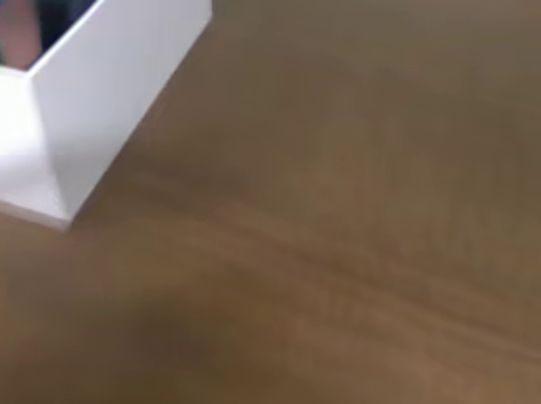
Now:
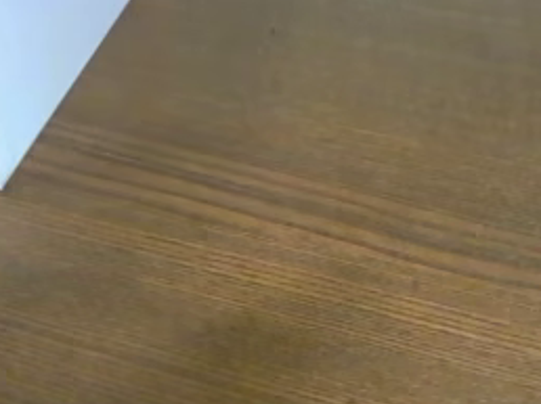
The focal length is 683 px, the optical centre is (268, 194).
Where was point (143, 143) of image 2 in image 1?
[195, 192]
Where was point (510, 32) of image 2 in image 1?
[535, 115]
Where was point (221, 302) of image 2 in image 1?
[257, 349]
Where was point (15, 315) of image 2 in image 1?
[77, 343]
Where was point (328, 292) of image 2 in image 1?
[352, 349]
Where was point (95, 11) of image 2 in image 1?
[160, 63]
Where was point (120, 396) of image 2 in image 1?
out of view
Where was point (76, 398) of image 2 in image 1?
out of view
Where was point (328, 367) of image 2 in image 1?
out of view
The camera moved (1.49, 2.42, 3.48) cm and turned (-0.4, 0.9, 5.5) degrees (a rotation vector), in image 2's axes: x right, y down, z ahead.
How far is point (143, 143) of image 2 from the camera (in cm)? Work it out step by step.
Match in image 1: (195, 192)
Lens distortion: small
Corrected for the turn = (195, 192) rotated by (0.4, -0.9, -5.5) degrees = (184, 195)
Parallax in y = 195 - 143 = 52 px
Pixels from centre = 195 - 194 = 1 px
Depth = (focal length * move down - pixels from centre * move ahead) / parallax = (683 * 2.42 - 1 * 3.48) / 52 = (1652.86 - 3.48) / 52 = 1649.38 / 52 = 31.7 cm
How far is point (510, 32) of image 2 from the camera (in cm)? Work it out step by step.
Match in image 1: (535, 115)
Lens distortion: small
Corrected for the turn = (535, 115) rotated by (0.4, -0.9, -5.5) degrees = (514, 86)
Parallax in y = 86 - 32 = 54 px
Pixels from centre = 86 - 194 = -108 px
Depth = (focal length * move down - pixels from centre * move ahead) / parallax = (683 * 2.42 - (-108) * 3.48) / 54 = (1652.86 - (-375.84)) / 54 = 2028.7 / 54 = 37.6 cm
